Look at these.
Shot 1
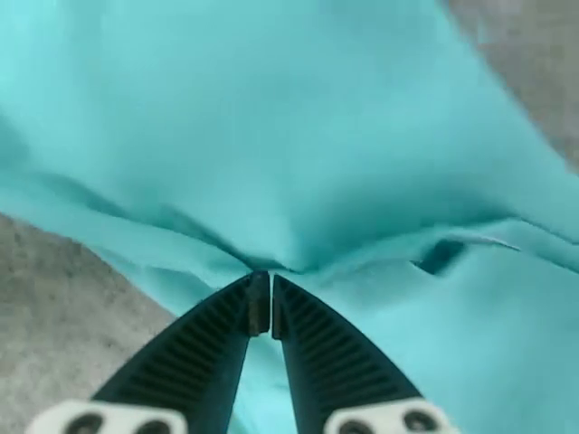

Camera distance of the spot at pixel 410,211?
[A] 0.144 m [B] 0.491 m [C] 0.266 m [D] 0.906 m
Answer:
[A]
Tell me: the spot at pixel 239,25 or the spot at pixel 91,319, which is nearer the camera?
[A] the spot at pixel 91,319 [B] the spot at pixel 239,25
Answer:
[B]
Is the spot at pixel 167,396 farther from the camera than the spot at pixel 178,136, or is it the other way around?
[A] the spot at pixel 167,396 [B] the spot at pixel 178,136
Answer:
[B]
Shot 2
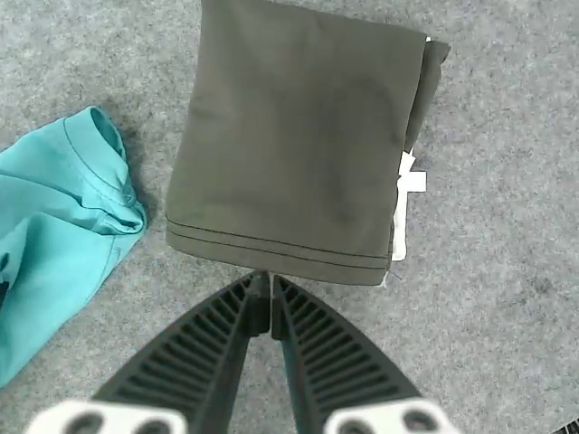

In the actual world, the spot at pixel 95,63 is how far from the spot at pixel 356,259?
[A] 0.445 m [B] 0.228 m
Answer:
[B]
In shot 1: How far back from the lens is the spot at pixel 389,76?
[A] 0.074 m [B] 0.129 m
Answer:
[B]
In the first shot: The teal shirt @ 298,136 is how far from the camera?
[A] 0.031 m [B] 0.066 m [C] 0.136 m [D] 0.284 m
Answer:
[C]
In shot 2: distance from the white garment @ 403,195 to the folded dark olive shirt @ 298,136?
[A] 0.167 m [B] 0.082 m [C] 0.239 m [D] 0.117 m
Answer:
[B]
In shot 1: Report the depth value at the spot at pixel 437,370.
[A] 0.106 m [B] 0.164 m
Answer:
[B]
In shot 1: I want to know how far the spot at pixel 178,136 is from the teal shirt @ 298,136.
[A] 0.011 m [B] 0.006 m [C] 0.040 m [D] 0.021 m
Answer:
[C]
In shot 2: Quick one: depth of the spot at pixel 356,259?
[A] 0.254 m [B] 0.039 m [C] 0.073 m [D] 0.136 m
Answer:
[A]
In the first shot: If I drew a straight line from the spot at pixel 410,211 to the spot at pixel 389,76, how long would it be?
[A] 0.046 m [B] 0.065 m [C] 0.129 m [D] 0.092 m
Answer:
[A]
